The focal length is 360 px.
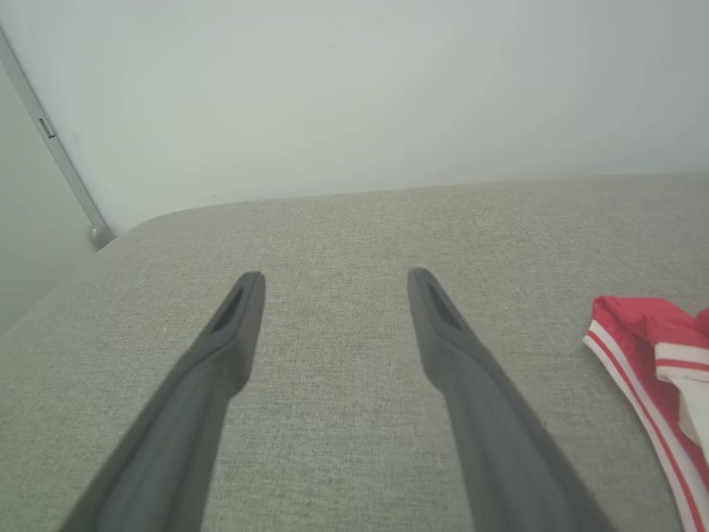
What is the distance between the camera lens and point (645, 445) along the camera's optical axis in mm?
173

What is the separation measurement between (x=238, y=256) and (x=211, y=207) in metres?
0.176

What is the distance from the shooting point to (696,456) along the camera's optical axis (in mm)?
159

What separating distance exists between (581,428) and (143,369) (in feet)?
0.898

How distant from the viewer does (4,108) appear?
597 millimetres

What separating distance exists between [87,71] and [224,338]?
77.8 cm

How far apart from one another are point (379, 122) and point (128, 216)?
0.594 m

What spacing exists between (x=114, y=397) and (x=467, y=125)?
58.6cm

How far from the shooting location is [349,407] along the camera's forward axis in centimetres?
21.1

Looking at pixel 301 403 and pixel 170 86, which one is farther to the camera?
pixel 170 86

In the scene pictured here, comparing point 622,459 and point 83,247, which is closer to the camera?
point 622,459

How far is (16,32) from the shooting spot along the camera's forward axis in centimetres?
58.1

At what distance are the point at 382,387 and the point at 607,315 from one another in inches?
5.43

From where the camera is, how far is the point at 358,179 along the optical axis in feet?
2.191

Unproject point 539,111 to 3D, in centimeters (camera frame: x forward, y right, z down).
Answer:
(56.0, 29.5, -24.7)

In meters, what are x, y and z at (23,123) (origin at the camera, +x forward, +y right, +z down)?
(0.629, -0.607, -0.260)

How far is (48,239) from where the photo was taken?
0.689 meters

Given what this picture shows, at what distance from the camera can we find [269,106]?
61.0cm

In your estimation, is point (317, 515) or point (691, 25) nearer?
point (317, 515)

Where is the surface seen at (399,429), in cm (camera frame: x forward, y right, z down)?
(19.8, 2.5, 8.8)

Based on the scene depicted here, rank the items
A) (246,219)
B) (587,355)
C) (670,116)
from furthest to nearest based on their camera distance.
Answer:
1. (670,116)
2. (246,219)
3. (587,355)

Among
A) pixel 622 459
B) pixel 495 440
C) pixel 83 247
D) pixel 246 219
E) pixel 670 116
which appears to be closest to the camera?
pixel 495 440

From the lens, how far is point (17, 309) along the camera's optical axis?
633mm
